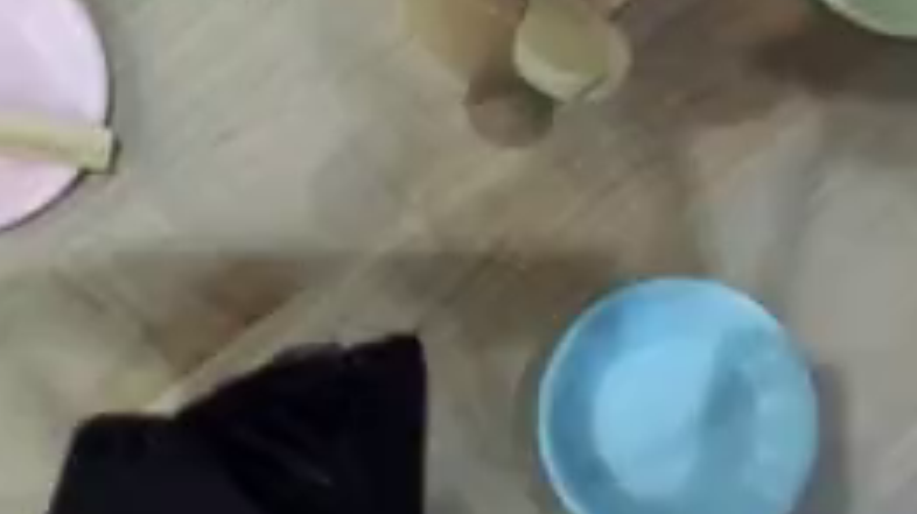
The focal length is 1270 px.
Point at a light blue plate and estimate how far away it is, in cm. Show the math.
Location: (677, 417)
Edges: (540, 423), (817, 423)
Apparent size = 817 - 540 = 277 px
Physical size ≈ 7.8 cm
Depth = focal length × physical size / apparent size = 1270 × 7.8 / 277 = 35.8 cm
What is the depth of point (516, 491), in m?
0.355
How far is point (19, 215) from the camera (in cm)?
33.3
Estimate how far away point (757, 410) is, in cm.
35.9
